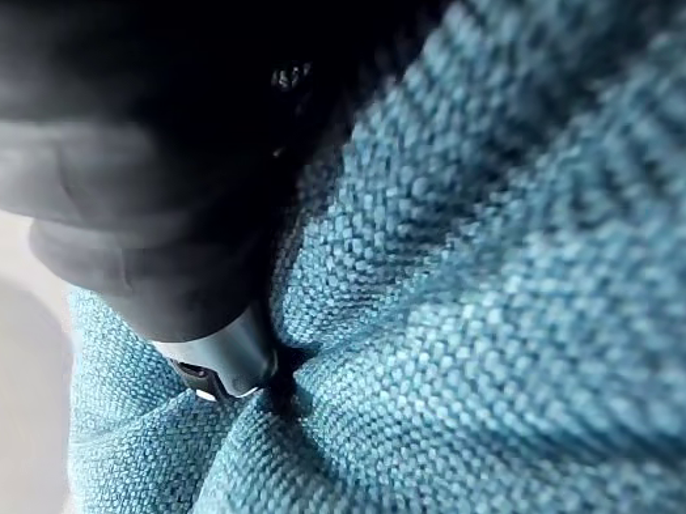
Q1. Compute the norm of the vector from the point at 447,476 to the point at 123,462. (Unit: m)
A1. 0.065 m.

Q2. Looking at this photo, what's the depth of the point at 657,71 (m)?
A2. 0.043 m.

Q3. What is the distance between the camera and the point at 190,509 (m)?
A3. 0.073 m.

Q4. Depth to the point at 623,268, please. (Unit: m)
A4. 0.045 m.

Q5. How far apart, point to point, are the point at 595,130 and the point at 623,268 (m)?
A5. 0.015 m.

